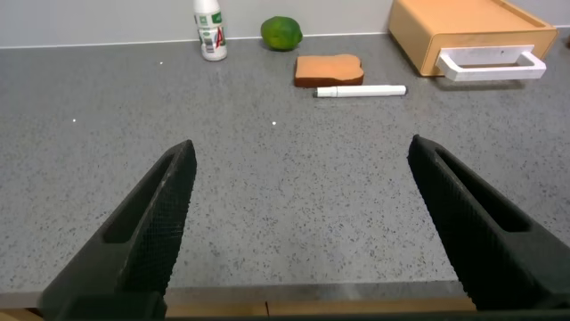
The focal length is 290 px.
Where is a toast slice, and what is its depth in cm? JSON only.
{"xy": [321, 70], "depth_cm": 48.1}
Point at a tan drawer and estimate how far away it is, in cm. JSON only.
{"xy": [434, 25], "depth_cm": 49.9}
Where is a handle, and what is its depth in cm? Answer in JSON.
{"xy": [474, 56], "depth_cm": 49.0}
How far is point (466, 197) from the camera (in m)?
0.08
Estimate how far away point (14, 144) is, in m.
0.41
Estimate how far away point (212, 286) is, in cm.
27.3
